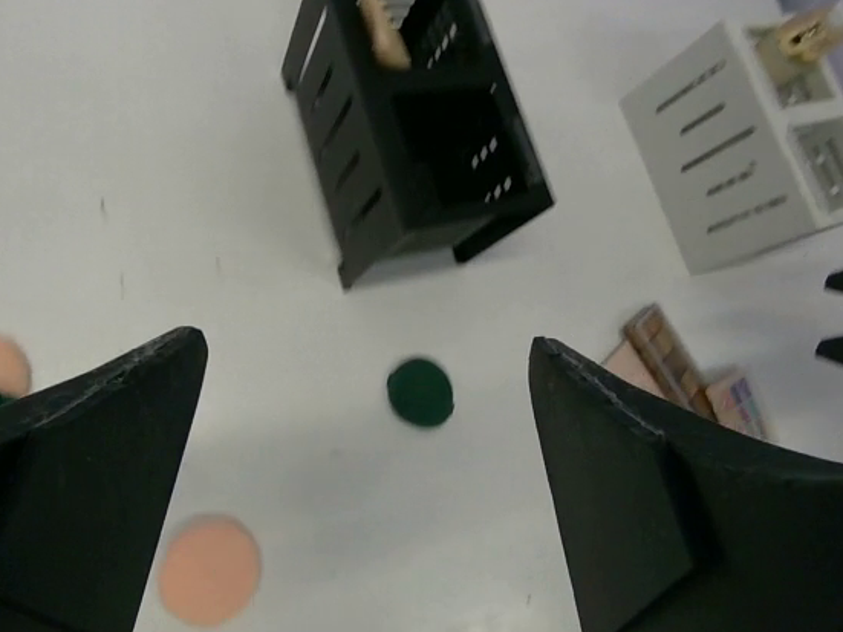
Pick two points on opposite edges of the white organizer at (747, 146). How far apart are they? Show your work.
Actual span ~ 18.7 cm
Opposite edges: (720, 23), (800, 237)
Apparent span = sqrt((800 - 720)**2 + (237 - 23)**2) = 228 px
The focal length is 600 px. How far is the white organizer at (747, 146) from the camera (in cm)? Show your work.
Depth = focal length * actual span / apparent span = 600 * 18.7 / 228 = 49.2 cm
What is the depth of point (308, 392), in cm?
42.1
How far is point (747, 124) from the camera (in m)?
0.490
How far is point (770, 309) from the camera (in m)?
0.597
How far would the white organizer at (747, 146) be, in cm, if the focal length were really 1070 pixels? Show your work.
Depth = focal length * actual span / apparent span = 1070 * 18.7 / 228 = 87.8 cm
